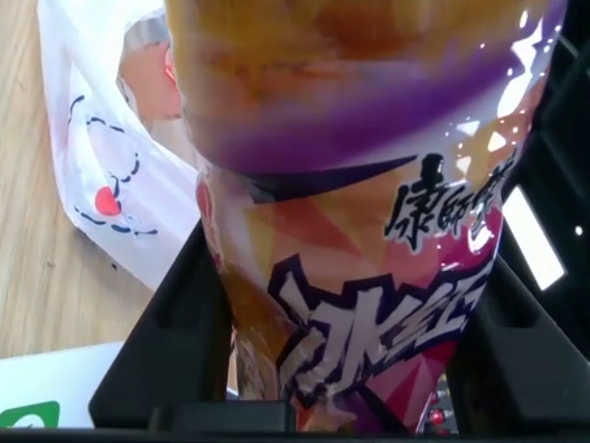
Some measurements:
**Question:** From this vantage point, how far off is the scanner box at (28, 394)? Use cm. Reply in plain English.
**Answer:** Along the camera's viewing axis, the scanner box at (28, 394) is 12.2 cm out.

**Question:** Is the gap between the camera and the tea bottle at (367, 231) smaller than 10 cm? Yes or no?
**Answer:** yes

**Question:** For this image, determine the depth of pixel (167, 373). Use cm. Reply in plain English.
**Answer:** From the lens, pixel (167, 373) is about 7.1 cm away.

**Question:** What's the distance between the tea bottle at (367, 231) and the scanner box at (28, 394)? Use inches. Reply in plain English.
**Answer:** The tea bottle at (367, 231) and the scanner box at (28, 394) are 4.5 in apart.

